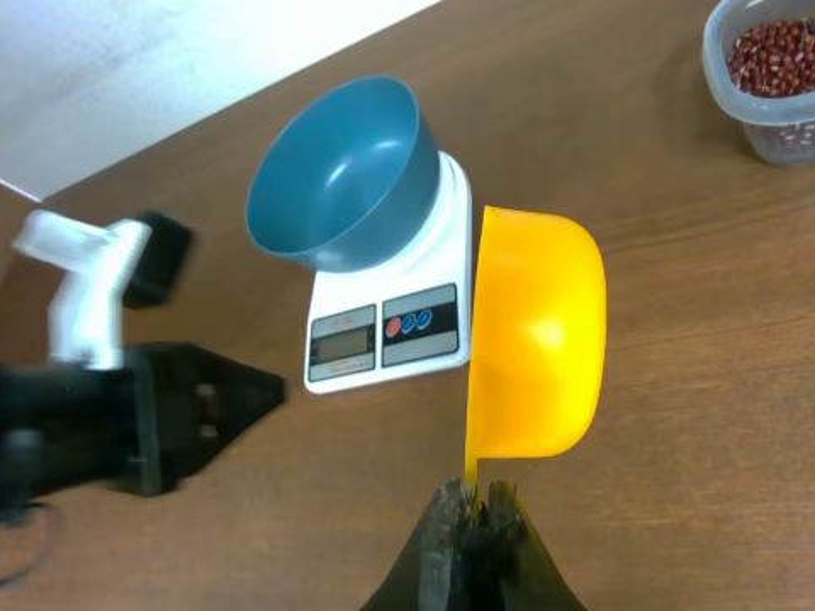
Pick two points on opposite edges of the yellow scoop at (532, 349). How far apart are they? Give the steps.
True size ~ 2.4 cm
Opposite edges: (473, 346), (603, 354)
Size in pixels = sqrt((603 - 473)**2 + (354 - 346)**2) = 130 px
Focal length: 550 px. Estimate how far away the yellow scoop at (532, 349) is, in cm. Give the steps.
Depth = focal length * true size / size in pixels = 550 * 2.4 / 130 = 10.2 cm
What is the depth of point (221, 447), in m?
0.280
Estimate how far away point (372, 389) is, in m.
0.438
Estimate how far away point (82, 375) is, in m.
0.233
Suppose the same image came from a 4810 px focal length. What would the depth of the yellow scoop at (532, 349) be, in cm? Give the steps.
Depth = focal length * true size / size in pixels = 4810 * 2.4 / 130 = 88.8 cm
